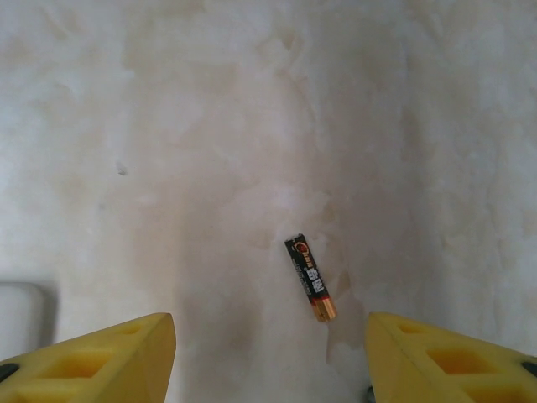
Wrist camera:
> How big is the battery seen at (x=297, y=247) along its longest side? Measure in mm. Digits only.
45
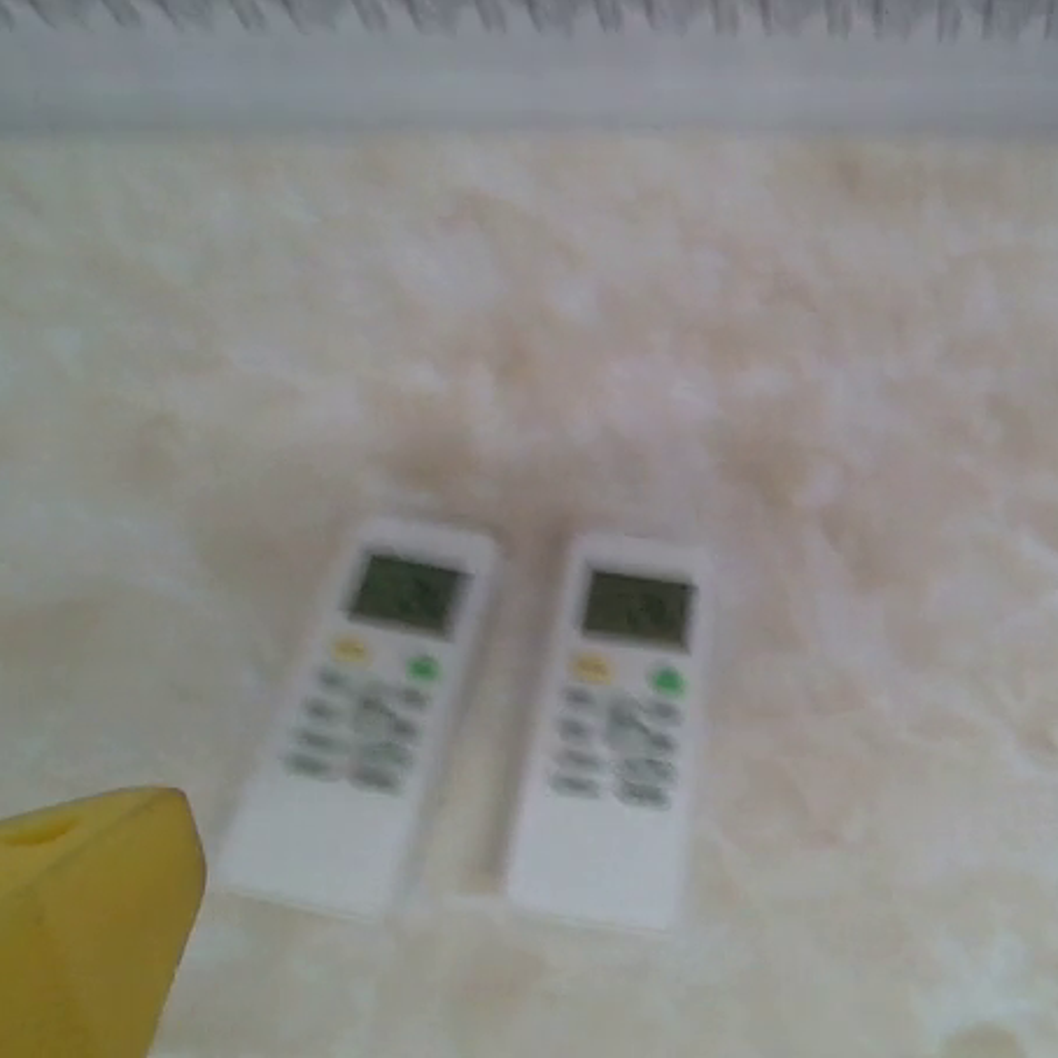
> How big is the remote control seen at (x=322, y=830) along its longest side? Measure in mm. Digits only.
129
